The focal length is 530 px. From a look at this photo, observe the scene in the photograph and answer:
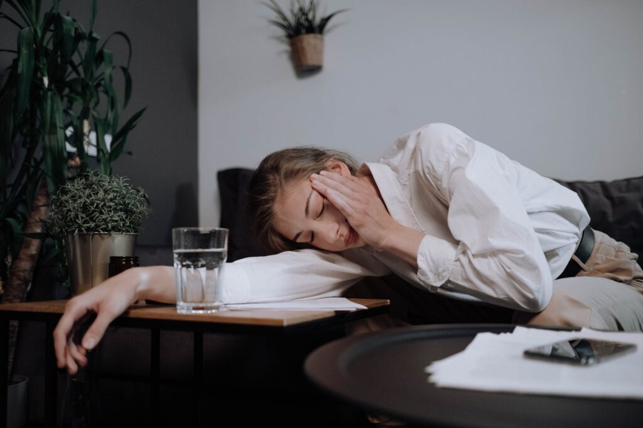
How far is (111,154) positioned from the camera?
1666mm

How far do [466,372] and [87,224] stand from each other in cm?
89

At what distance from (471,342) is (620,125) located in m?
1.81

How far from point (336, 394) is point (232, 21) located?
2.74 metres

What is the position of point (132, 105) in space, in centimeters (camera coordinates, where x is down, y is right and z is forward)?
(-49, -86, 239)

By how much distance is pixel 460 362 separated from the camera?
506 millimetres

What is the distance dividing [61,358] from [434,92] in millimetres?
1997

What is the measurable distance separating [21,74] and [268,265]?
0.88 metres

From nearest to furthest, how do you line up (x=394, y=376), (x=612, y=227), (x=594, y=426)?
(x=594, y=426) → (x=394, y=376) → (x=612, y=227)

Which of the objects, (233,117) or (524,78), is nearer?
(524,78)

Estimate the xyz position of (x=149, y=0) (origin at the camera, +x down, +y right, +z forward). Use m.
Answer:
(-1.03, -0.83, 2.54)

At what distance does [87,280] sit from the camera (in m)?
1.08

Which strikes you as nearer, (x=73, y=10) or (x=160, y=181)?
(x=73, y=10)

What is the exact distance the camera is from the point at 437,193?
1182 mm

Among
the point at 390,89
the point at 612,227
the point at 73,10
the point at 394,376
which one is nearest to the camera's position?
the point at 394,376

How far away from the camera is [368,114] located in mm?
2518

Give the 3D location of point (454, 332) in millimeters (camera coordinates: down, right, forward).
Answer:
(158, 178, 705)

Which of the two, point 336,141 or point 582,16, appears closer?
point 582,16

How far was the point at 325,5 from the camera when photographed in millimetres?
2596

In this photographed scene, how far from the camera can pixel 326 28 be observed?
2600 millimetres

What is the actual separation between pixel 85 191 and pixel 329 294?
0.59 meters

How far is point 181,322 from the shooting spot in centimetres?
79

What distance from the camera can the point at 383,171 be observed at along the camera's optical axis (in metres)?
1.28
